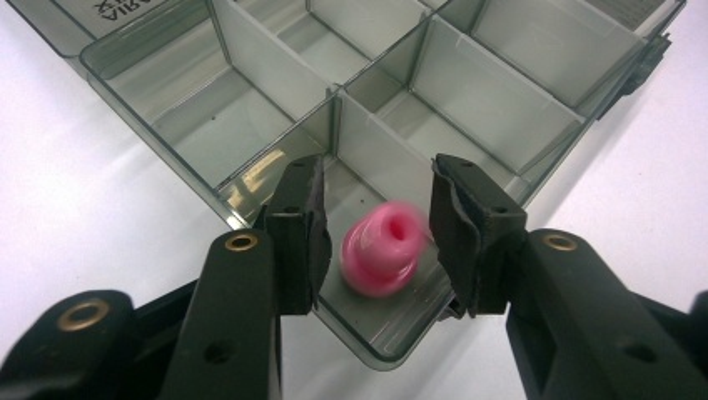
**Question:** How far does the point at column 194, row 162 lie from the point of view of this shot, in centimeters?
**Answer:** 14.3 centimeters.

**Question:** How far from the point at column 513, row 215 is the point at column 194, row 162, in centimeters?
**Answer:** 11.9 centimeters.

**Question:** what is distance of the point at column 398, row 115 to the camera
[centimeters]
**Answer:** 15.8 centimeters.

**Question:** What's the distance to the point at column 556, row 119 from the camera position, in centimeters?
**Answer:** 11.9 centimeters.

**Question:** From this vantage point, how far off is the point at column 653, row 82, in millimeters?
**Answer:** 180 millimeters.

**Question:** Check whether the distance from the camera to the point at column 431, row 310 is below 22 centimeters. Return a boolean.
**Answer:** True

